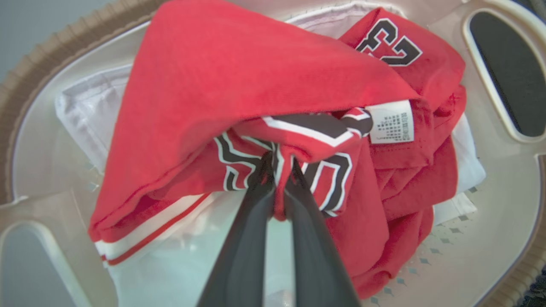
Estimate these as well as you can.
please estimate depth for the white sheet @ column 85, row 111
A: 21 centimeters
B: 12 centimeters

B

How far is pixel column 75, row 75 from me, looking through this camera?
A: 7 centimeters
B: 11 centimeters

B

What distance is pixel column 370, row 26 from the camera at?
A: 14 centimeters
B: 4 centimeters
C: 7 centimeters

A

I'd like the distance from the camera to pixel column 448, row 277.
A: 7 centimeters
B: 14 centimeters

B

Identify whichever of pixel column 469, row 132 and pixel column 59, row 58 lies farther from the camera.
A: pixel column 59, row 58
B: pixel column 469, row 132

B

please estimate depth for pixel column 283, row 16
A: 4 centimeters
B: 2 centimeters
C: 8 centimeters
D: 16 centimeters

D

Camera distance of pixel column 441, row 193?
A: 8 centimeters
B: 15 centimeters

B

